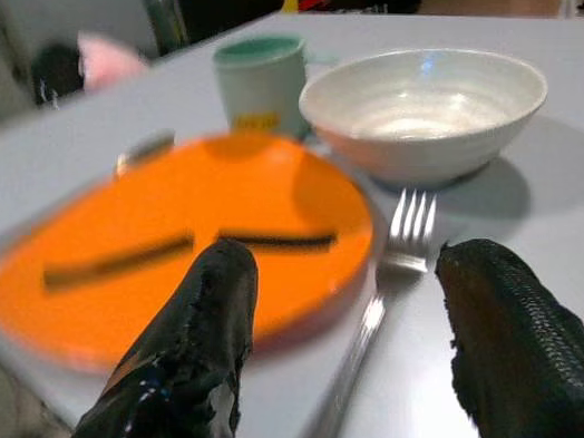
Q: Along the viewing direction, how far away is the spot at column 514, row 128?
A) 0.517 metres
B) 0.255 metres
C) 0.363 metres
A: B)
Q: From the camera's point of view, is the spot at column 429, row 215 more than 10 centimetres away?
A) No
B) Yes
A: B)
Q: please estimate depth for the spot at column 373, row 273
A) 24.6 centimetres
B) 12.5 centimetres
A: A)
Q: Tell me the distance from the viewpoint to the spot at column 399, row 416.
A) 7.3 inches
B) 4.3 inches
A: A)
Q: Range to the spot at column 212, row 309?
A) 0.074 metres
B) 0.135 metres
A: A)
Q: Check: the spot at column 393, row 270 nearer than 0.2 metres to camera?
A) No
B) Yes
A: A)
